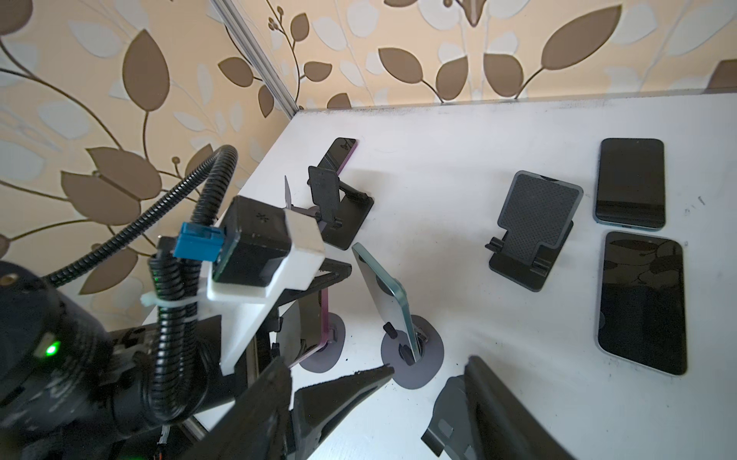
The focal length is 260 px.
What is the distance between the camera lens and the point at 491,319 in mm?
340

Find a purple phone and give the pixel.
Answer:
(318,322)

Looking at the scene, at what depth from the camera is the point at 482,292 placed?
0.361 metres

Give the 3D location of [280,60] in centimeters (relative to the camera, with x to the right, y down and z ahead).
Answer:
(-26.2, -42.9, 72.3)

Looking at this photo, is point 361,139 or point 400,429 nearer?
point 400,429

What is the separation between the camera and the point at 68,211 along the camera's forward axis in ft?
1.644

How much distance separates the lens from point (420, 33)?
0.527 m

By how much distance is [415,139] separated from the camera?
57.4cm

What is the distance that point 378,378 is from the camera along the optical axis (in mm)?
220

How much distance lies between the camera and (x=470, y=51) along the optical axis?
0.519m

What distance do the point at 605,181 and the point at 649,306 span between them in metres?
0.170

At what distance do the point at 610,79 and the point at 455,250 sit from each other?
0.415 m

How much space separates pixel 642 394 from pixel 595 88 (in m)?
0.480

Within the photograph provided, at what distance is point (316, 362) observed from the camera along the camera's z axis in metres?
0.389

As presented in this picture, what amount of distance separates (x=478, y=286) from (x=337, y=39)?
1.938ft

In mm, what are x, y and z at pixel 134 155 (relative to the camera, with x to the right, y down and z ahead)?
(-527, -140, 566)

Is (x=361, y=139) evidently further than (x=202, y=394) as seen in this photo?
Yes
